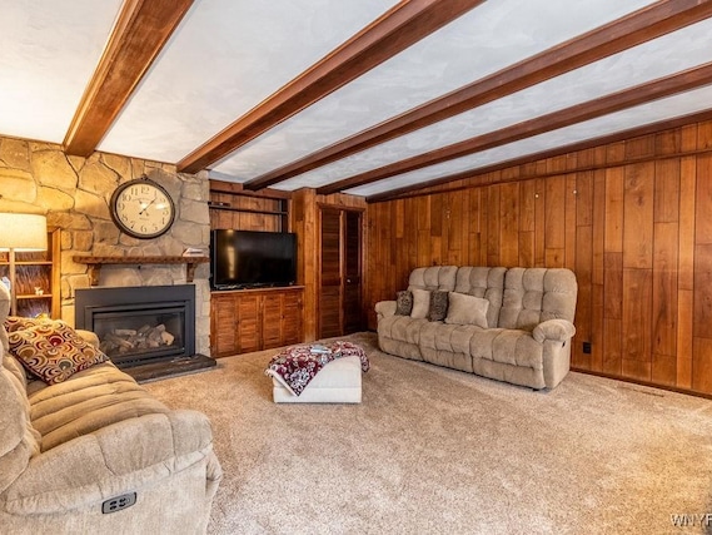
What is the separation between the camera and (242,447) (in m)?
2.39

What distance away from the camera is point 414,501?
1.89 m

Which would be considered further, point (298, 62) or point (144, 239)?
point (144, 239)

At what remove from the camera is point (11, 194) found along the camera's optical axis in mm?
3322

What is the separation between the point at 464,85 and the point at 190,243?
336 centimetres

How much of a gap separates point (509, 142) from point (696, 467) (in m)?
2.69

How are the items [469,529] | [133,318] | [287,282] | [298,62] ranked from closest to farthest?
1. [469,529]
2. [298,62]
3. [133,318]
4. [287,282]

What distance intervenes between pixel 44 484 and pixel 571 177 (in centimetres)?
470

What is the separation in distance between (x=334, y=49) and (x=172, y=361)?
3441 mm

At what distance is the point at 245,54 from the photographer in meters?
2.08

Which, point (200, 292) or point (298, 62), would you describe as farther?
point (200, 292)

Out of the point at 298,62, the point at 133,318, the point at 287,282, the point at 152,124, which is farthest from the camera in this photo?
the point at 287,282

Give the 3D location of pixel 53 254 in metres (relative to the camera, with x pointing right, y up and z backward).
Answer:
(-2.87, 0.12, -3.54)

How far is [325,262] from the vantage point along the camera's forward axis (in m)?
5.80

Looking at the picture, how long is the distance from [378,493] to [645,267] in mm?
3350

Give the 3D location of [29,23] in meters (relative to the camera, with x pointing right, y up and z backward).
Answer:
(-1.57, 1.17, -1.79)

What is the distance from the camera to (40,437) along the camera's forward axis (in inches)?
55.3

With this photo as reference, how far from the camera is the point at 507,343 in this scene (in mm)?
3621

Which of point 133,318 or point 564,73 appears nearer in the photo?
point 564,73

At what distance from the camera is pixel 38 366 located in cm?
223

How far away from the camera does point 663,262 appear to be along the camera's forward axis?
3.62 m

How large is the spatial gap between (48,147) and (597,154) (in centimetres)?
535

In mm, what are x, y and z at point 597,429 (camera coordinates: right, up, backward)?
(1666, -1117, -2721)
